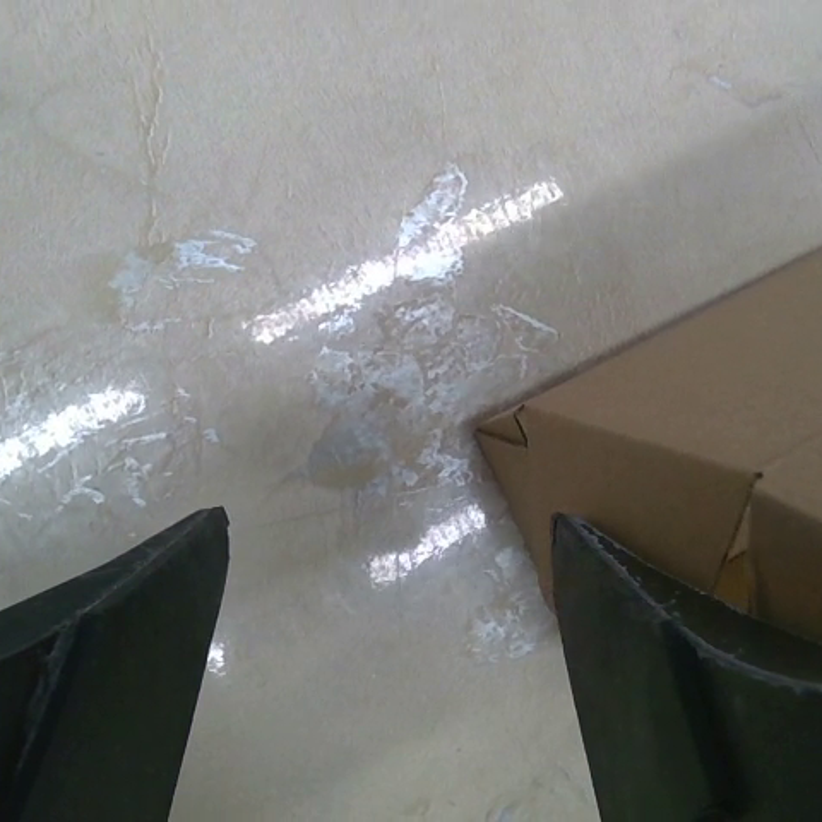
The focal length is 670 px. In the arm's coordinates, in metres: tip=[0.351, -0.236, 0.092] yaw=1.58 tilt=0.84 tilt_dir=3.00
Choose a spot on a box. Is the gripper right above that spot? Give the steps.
Box: at (757, 471)
Where the gripper would land: (356, 486)
Gap right in the picture ≈ 0.052 m
Gap up in the picture ≈ 0.017 m
Picture right, in the arm's axes = (cos(yaw), sin(yaw)) = (cos(1.58), sin(1.58)) = (-0.009, 1.000)
Picture up, in the arm's axes = (-sin(yaw), cos(yaw)) = (-1.000, -0.009)
Move = gap right × picture right + gap up × picture up = 0.052 × (-0.009, 1.000) + 0.017 × (-1.000, -0.009) = (-0.017, 0.052) m
New position = tip + move = (0.351, -0.236) + (-0.017, 0.052) = (0.334, -0.184) m
Length of the move = √((-0.017)² + 0.052²) = 0.055 m
Lined up (within 0.02 m)? 0.055 ≥ 0.02, so no
